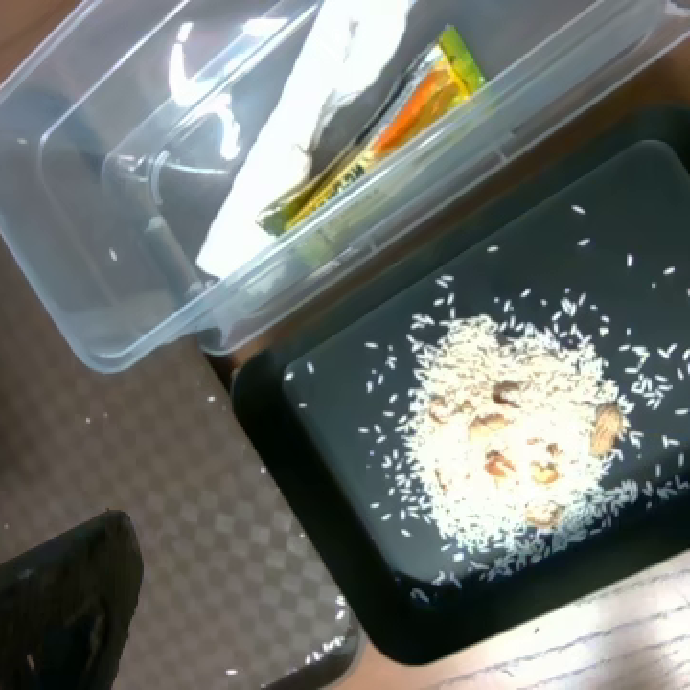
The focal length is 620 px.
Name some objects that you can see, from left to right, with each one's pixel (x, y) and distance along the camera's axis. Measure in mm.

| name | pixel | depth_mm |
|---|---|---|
| white tissue | [349, 43] | 307 |
| yellow snack packet | [445, 75] | 304 |
| brown almond | [482, 426] | 339 |
| white rice pile | [497, 432] | 337 |
| brown almond | [503, 393] | 334 |
| brown almond | [545, 516] | 338 |
| brown almond | [608, 426] | 323 |

